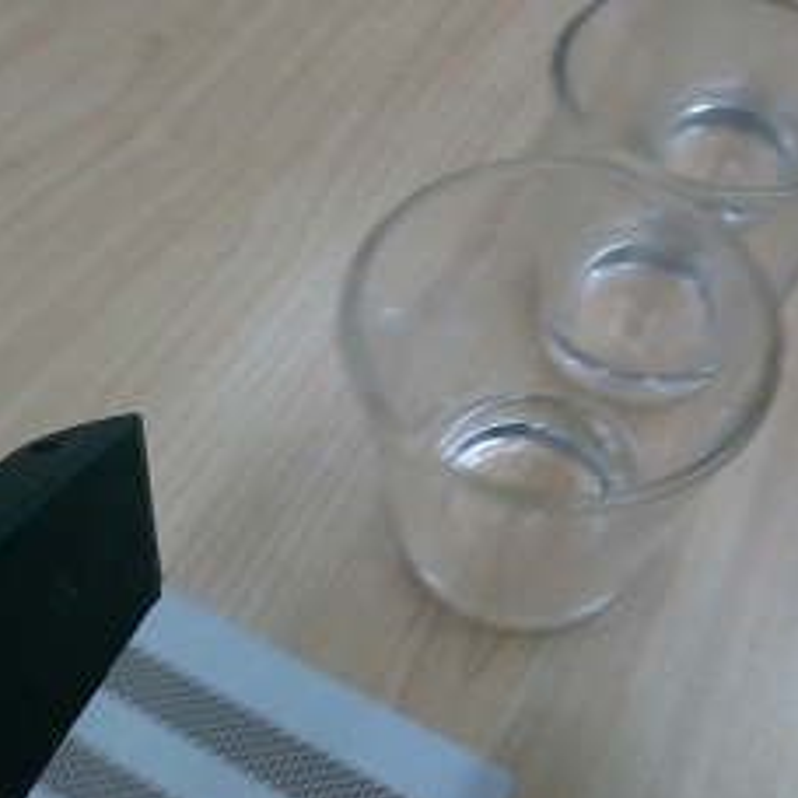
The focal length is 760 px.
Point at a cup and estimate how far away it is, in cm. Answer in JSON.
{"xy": [561, 320], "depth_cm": 20.1}
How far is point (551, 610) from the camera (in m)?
0.173
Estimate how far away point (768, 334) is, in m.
0.127
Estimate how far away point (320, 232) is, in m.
0.251
